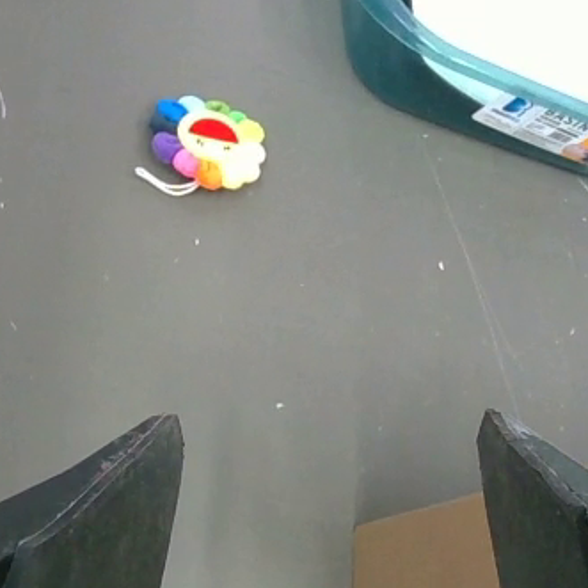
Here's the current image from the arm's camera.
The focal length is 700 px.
Quick one: is the cardboard at 427,585 leftward of the tool tip?
No
side-to-side offset of the flower toy at 210,141 from fingertips
Left by 7.0 cm
The flower toy at 210,141: still ahead of the fingertips after they advance 20 cm in the direction they face?
Yes
From the tips of the fingers, how far forward along the approach axis is the cardboard at 427,585?
3.4 cm
